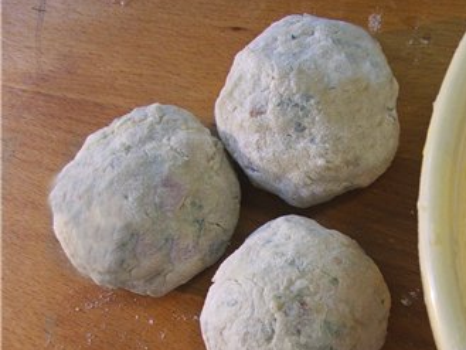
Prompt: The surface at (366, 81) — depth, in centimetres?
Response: Around 42.5 centimetres.

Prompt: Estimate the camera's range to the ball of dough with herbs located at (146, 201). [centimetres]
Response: Depth: 42.3 centimetres.

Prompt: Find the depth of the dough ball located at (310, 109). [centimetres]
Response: Somewhere near 42.2 centimetres.

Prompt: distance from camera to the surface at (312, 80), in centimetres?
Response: The camera is 42.2 centimetres from the surface at (312, 80).

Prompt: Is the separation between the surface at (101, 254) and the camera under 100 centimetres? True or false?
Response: True.

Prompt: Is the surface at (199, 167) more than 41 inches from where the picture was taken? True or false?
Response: False.

